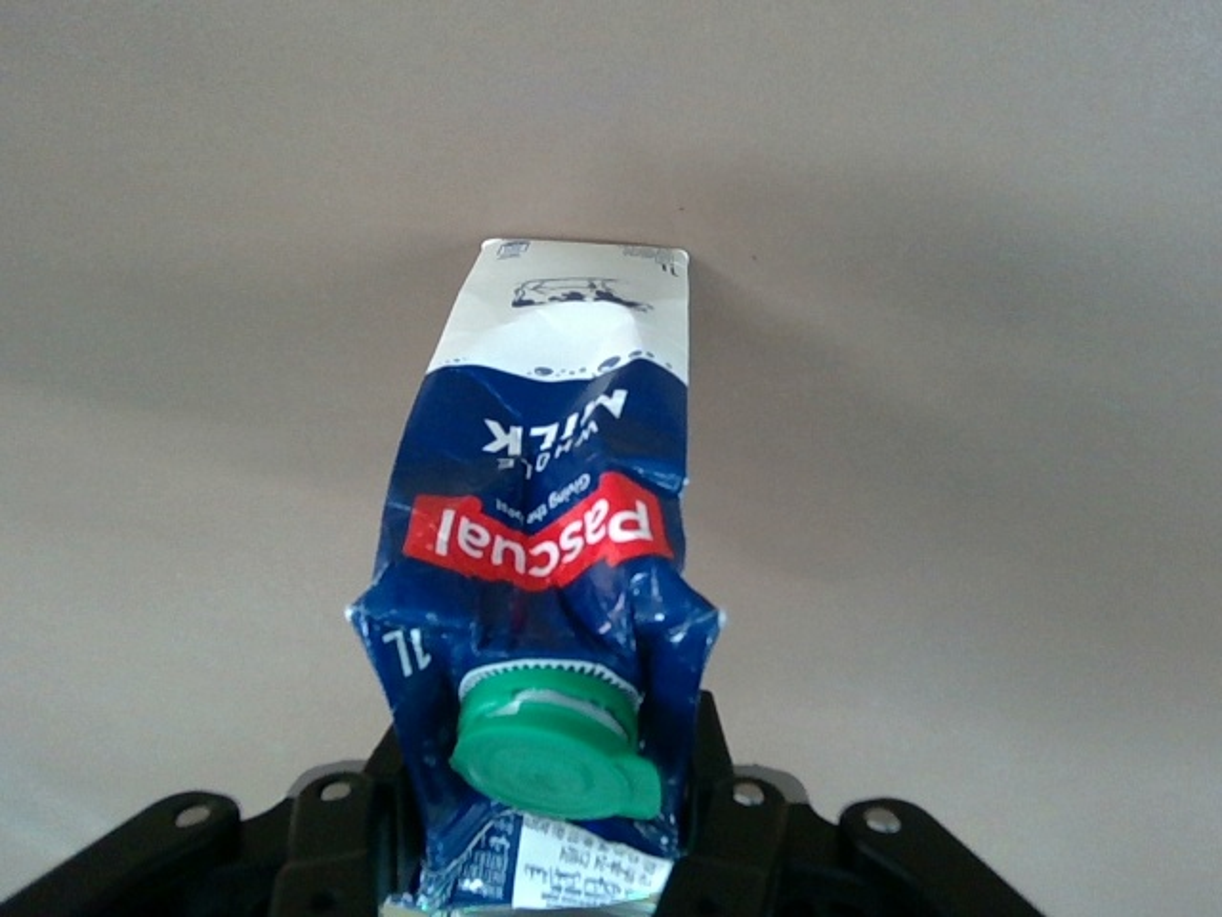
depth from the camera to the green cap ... 110 mm
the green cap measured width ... 31 mm
